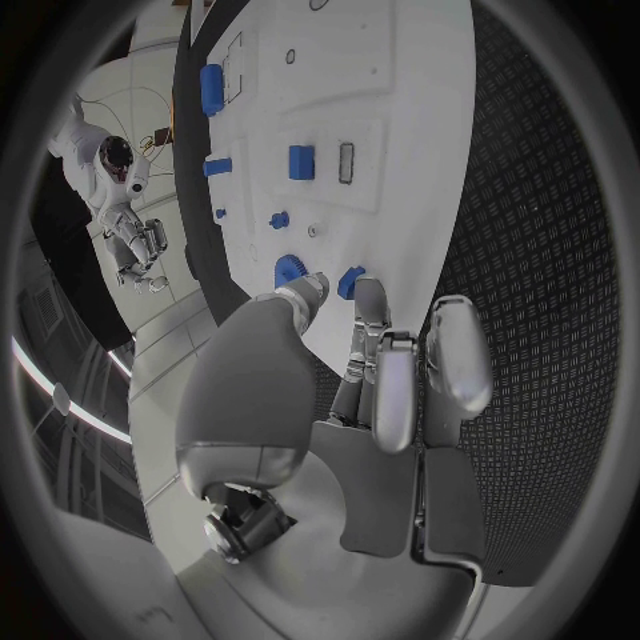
I'd like to know the distance between the surface at (254, 170) and the small blue peg located at (350, 282).
A. 7 in
B. 13 in
Answer:
A
From the viewpoint of this shot, is the small blue peg located at (350, 282) under 10 in away?
A. No
B. Yes
Answer:
B
What's the distance from my viewpoint to the surface at (360, 132)? Round it.
Answer:
4 in
How far is the surface at (170, 254) from where the picture was taken?
A. 95 in
B. 56 in
C. 33 in
Answer:
B
